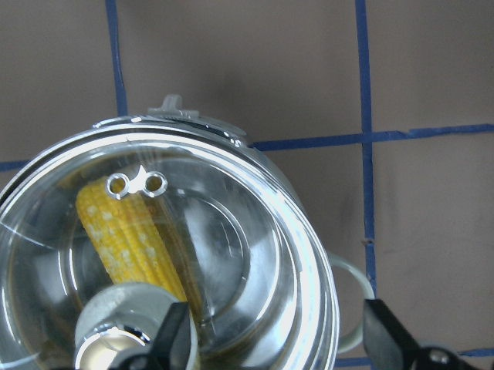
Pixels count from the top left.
The straight-line distance between the gripper tips and the lid is 179 mm.
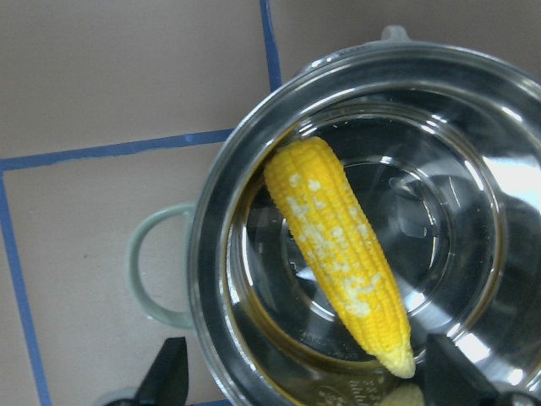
The straight-line distance between the gripper tips and the corn located at (x=308, y=188) is 104 mm.
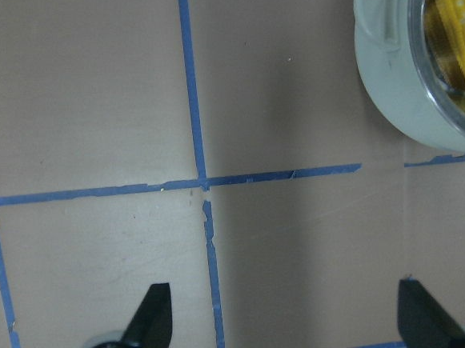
The straight-line distance between the gripper tips and the pot handle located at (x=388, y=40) is 224 mm.
